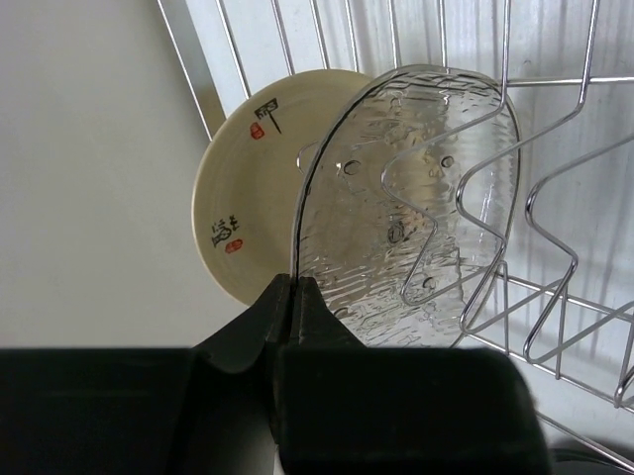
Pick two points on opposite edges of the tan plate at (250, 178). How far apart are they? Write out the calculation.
Real span ≈ 12.3 cm
Opposite edges: (216, 282), (306, 72)
Span in the image = √((306 - 216)² + (282 - 72)²) = 228 px
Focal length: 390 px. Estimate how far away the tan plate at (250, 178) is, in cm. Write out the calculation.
Depth = focal length · real span / span in the image = 390 · 12.3 / 228 = 21.0 cm
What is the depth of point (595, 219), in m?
0.193
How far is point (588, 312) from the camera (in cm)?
22.1
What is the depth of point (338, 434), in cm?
3.0
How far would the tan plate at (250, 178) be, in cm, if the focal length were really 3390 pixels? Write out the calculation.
Depth = focal length · real span / span in the image = 3390 · 12.3 / 228 = 182.9 cm
